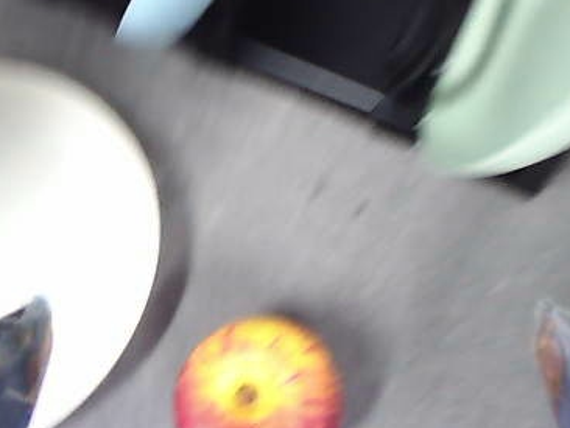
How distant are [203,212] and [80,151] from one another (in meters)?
0.077

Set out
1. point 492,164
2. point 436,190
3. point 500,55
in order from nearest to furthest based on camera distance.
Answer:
point 492,164, point 500,55, point 436,190

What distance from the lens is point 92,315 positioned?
1.149 feet

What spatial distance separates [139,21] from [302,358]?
0.154 meters

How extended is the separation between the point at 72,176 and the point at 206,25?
109 mm

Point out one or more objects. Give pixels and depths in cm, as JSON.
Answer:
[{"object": "apple", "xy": [257, 402], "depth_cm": 28.3}]

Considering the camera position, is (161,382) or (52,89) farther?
(52,89)

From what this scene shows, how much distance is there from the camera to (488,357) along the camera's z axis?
1.124ft

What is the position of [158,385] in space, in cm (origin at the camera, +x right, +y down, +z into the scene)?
(-6.2, 8.4, 34.9)

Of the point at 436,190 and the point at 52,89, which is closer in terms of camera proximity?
the point at 436,190

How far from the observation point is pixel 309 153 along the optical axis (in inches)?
15.02

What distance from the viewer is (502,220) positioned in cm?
36.3

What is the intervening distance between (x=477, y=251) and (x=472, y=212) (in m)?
0.021

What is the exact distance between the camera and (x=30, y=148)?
0.390 meters

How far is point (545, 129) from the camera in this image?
244mm

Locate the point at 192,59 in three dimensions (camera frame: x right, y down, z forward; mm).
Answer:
(-54, -89, 404)

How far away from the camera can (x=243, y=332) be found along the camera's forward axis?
29.4cm

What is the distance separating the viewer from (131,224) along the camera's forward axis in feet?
1.168
